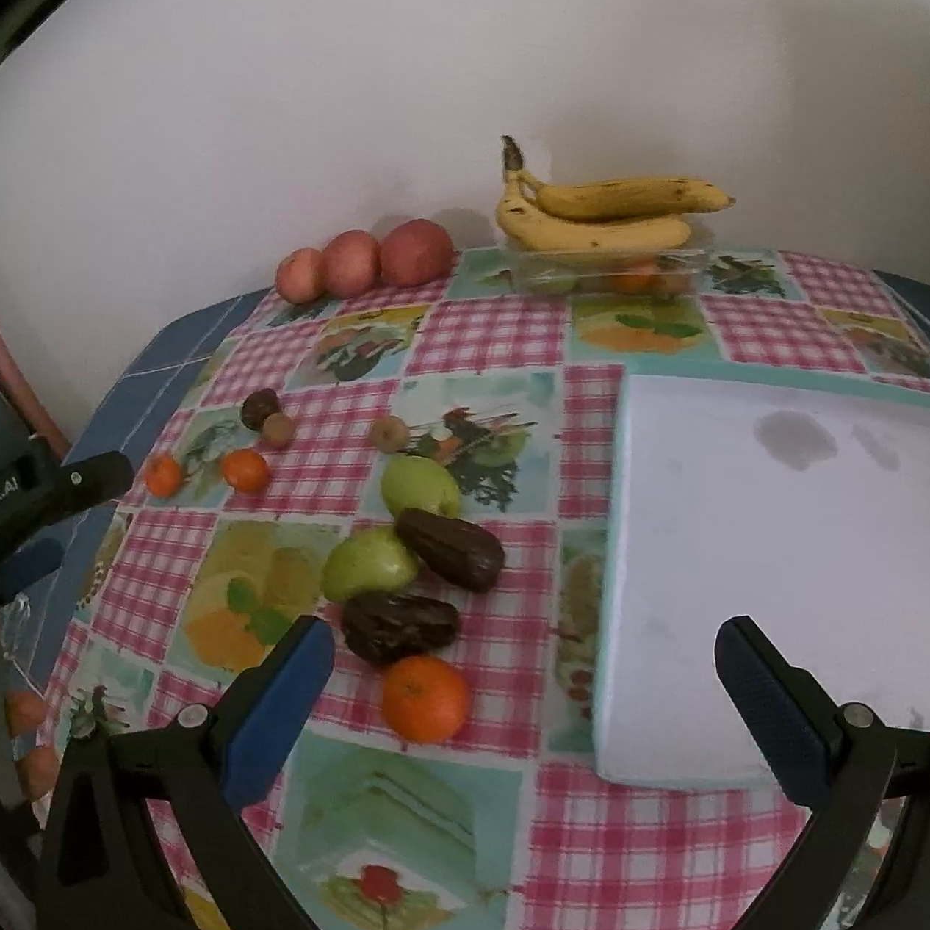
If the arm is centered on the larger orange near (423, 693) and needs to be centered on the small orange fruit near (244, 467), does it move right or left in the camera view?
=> left
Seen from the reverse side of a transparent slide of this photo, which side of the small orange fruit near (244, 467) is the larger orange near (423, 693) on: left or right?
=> left
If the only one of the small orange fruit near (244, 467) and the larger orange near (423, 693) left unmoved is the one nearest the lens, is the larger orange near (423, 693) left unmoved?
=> yes
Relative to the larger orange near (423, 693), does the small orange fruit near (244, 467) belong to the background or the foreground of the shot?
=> the background
